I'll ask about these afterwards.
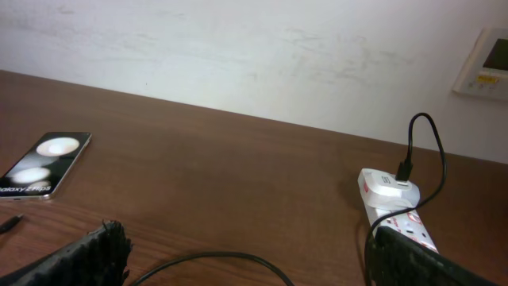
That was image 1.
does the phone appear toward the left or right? left
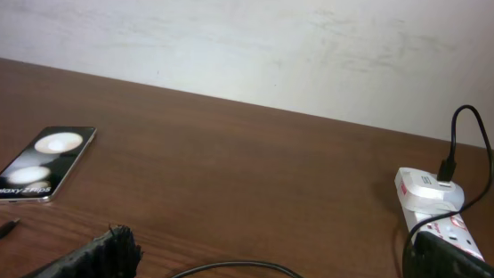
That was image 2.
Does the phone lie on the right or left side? left
